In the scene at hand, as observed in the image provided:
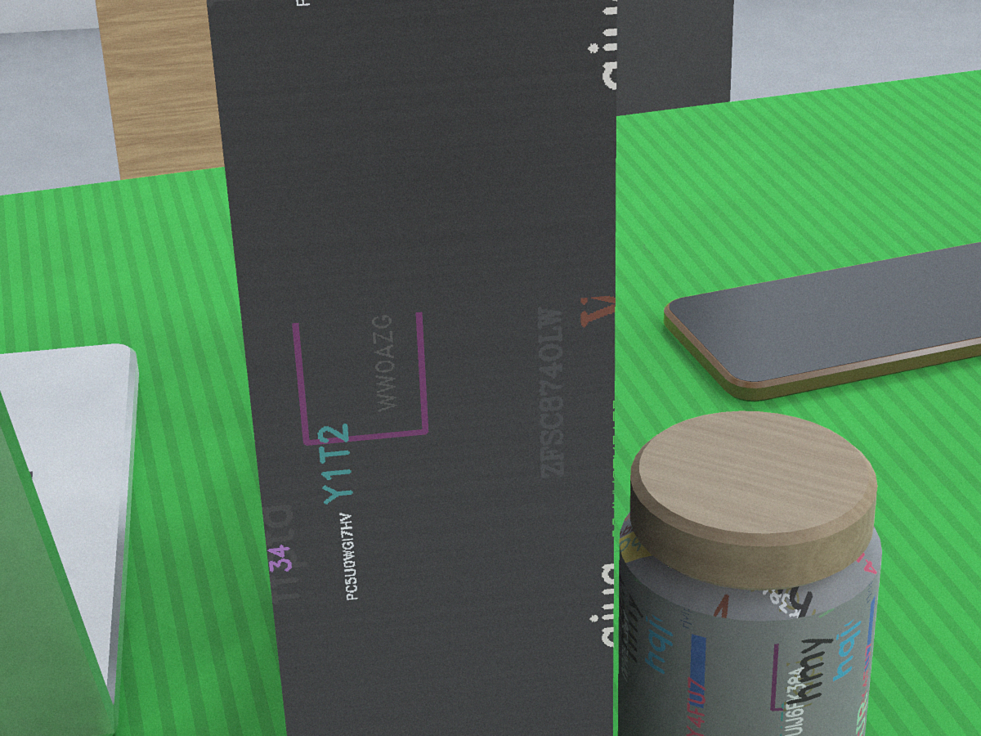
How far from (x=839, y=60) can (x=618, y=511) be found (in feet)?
8.346

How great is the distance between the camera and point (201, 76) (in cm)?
184.8

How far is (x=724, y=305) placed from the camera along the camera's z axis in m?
0.698

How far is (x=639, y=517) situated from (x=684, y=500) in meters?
0.012

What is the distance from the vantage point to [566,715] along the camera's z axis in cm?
30.3

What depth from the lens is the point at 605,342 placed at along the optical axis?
0.269 meters

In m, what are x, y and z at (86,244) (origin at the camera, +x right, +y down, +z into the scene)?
(-0.177, -0.054, 0.784)

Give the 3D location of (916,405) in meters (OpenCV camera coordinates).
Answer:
(0.154, 0.013, 0.644)

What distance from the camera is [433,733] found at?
30.1cm

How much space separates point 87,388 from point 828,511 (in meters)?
0.340

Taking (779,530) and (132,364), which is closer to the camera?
(779,530)

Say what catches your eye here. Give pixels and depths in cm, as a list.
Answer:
- jar (747, 581): 38.7 cm

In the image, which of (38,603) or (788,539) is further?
(38,603)

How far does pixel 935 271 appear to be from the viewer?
2.358ft

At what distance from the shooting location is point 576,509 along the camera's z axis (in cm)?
28.3

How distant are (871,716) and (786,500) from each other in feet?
0.426

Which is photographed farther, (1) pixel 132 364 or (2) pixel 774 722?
(1) pixel 132 364

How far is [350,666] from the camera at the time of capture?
292 mm
